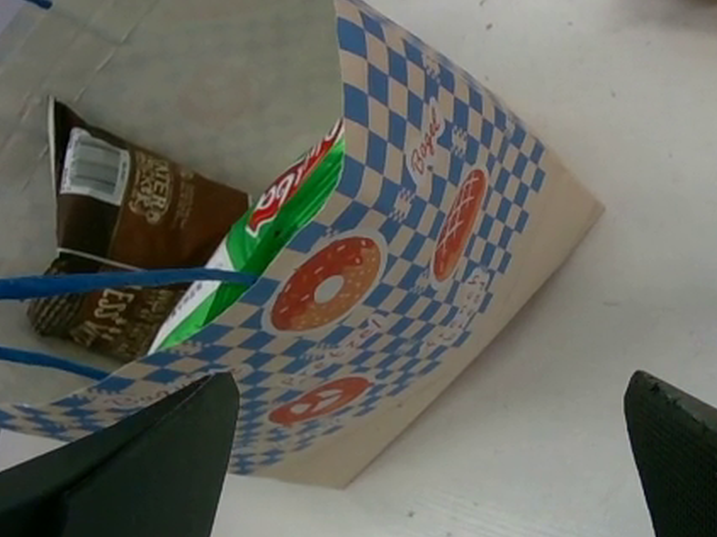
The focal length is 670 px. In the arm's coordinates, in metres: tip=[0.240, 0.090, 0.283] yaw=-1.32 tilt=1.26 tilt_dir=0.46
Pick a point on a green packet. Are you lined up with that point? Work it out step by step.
Green packet: pixel (267, 220)
Spot straight below the gripper: (703, 453)
Error right in the image ≈ -0.108 m
Error up in the image ≈ 0.081 m
Image right, in the arm's axes = (cos(yaw), sin(yaw)) = (cos(-1.32), sin(-1.32)) = (0.248, -0.969)
Image up, in the arm's axes = (-sin(yaw), cos(yaw)) = (0.969, 0.248)
Move = error right × image right + error up × image up = -0.108 × (0.248, -0.969) + 0.081 × (0.969, 0.248) = (0.052, 0.125) m
New position = tip + move = (0.240, 0.090) + (0.052, 0.125) = (0.292, 0.215) m
Distance to move = √(0.052² + 0.125²) = 0.135 m
Lined up (within 0.02 m)? 0.135 ≥ 0.02, so no
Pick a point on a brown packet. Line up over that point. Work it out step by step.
Brown packet: pixel (135, 211)
Spot straight below the gripper: (703, 453)
Error right in the image ≈ -0.254 m
Error up in the image ≈ 0.134 m
Image right, in the arm's axes = (cos(yaw), sin(yaw)) = (cos(-1.32), sin(-1.32)) = (0.248, -0.969)
Image up, in the arm's axes = (-sin(yaw), cos(yaw)) = (0.969, 0.248)
Move = error right × image right + error up × image up = -0.254 × (0.248, -0.969) + 0.134 × (0.969, 0.248) = (0.067, 0.279) m
New position = tip + move = (0.240, 0.090) + (0.067, 0.279) = (0.307, 0.369) m
Distance to move = √(0.067² + 0.279²) = 0.287 m
Already lined up (within 0.02 m)? 0.287 ≥ 0.02, so no
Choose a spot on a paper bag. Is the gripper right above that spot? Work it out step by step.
Paper bag: pixel (187, 36)
Spot straight below the gripper: (703, 453)
Error right in the image ≈ -0.204 m
Error up in the image ≈ 0.224 m
Image right, in the arm's axes = (cos(yaw), sin(yaw)) = (cos(-1.32), sin(-1.32)) = (0.248, -0.969)
Image up, in the arm's axes = (-sin(yaw), cos(yaw)) = (0.969, 0.248)
Move = error right × image right + error up × image up = -0.204 × (0.248, -0.969) + 0.224 × (0.969, 0.248) = (0.166, 0.253) m
New position = tip + move = (0.240, 0.090) + (0.166, 0.253) = (0.406, 0.343) m
Distance to move = √(0.166² + 0.253²) = 0.303 m
Lined up (within 0.02 m)? 0.303 ≥ 0.02, so no
